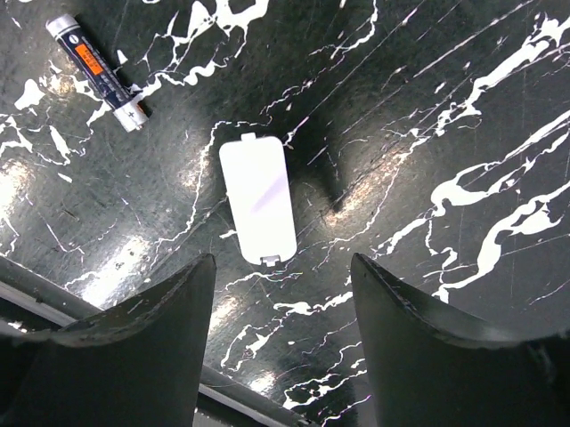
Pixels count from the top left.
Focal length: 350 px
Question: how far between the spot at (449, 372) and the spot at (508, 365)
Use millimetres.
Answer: roughly 14 mm

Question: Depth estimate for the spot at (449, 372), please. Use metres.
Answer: roughly 0.061 m

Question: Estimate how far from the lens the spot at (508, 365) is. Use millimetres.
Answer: roughly 48 mm

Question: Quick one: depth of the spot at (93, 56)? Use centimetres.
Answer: roughly 12.4 cm

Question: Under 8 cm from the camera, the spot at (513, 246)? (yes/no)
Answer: no

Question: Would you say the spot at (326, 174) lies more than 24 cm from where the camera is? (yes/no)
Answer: no

